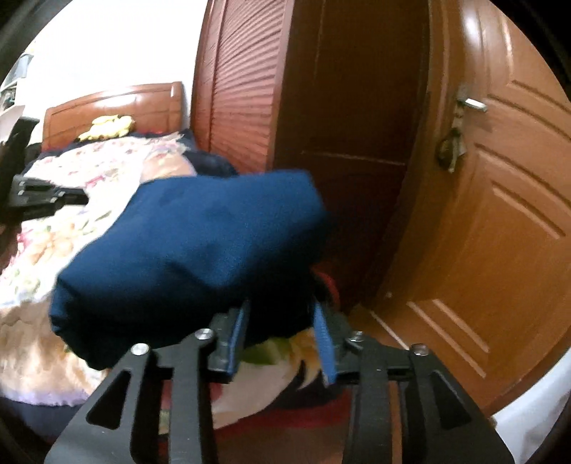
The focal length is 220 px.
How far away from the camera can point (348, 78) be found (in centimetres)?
39.2

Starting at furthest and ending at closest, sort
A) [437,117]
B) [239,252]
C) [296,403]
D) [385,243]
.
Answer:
[385,243] → [437,117] → [296,403] → [239,252]

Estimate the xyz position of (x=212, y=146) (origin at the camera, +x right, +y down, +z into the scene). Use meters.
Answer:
(-0.319, -0.436, 0.962)

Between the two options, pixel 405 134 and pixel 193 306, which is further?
pixel 405 134

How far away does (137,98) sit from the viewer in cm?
135.8

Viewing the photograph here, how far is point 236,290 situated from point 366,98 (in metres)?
0.56

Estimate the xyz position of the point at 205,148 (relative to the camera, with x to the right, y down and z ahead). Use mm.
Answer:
(-408, -490, 1100)

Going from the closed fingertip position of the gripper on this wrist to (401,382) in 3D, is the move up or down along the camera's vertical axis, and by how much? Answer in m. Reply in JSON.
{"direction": "down", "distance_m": 0.020}

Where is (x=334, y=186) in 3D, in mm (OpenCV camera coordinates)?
(143, -131, 551)

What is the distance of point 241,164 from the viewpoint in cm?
65.3

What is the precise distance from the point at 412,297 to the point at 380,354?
893 mm

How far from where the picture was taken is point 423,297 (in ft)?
2.35

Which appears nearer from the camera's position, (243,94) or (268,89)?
(268,89)

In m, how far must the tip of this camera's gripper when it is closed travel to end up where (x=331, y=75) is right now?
0.47

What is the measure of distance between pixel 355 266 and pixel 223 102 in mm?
850

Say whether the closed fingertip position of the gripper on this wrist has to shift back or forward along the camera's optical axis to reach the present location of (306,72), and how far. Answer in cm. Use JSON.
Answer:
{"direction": "forward", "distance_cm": 22.3}

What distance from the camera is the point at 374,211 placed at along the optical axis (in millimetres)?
692

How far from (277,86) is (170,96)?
1.79 m

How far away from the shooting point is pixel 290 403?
7.31 inches

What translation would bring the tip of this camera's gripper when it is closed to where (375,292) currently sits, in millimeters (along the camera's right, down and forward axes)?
(442, 218, 794)

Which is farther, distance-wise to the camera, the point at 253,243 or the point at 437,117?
the point at 437,117

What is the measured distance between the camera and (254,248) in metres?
0.10

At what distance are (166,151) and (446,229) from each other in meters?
1.04

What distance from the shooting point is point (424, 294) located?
712 mm

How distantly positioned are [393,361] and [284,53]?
0.49m

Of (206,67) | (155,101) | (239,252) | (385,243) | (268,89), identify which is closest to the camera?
(239,252)

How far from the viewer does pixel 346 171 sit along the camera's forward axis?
21.28 inches
